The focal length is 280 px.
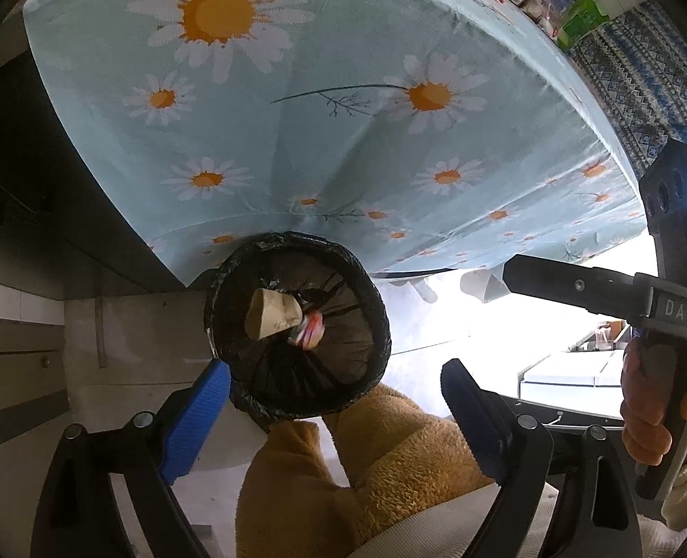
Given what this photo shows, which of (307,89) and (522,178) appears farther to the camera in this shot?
(522,178)

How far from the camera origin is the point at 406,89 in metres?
0.115

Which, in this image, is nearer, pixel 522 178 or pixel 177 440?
pixel 177 440

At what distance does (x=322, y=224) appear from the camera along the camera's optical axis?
12.81 inches

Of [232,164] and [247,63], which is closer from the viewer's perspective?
[247,63]

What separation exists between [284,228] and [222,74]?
24.5 centimetres

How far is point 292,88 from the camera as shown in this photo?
10.9cm

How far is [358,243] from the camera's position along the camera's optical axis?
1.269 ft

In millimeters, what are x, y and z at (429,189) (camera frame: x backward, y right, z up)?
(-231, 75, 78)

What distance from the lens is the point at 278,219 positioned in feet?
0.976

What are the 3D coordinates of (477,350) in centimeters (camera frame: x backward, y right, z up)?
(-117.6, 61.6, -32.6)

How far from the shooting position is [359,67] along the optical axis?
100mm

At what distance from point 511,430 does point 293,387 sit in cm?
37.3

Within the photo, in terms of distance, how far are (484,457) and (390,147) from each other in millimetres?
174

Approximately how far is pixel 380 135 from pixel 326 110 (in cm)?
4.0

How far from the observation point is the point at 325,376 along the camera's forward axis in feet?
1.406

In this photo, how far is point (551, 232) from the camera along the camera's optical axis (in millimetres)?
386

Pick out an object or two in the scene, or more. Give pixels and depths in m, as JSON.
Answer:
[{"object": "bin", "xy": [373, 310], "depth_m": 0.413}, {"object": "crumpled colourful wrapper", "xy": [311, 330], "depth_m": 0.425}]
